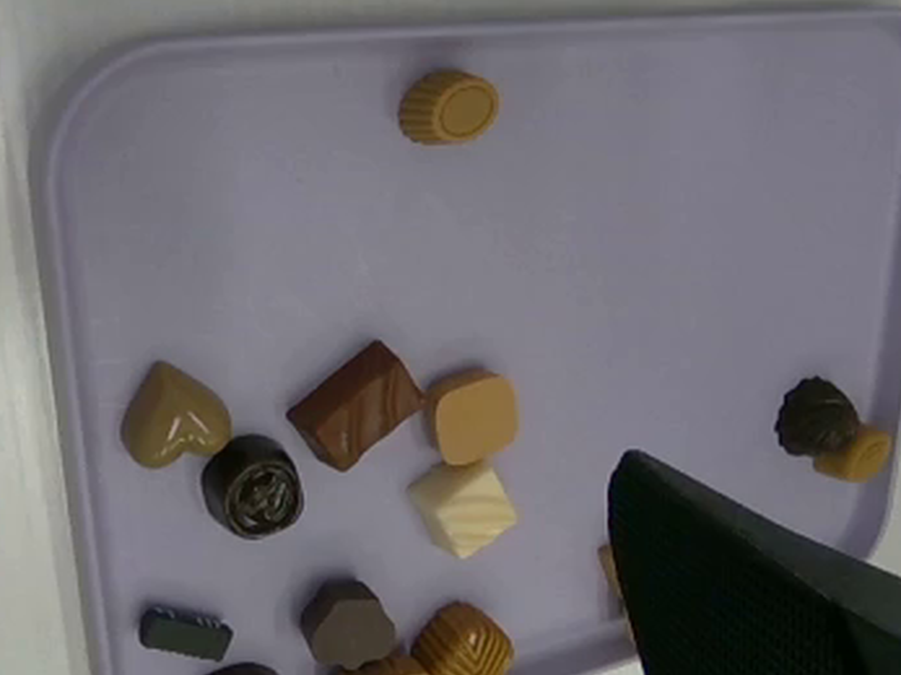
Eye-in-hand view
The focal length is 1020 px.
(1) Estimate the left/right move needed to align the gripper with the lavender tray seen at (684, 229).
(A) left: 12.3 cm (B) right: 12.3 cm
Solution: B
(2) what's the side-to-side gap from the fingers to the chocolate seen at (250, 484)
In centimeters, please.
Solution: Left: 1.5 cm.
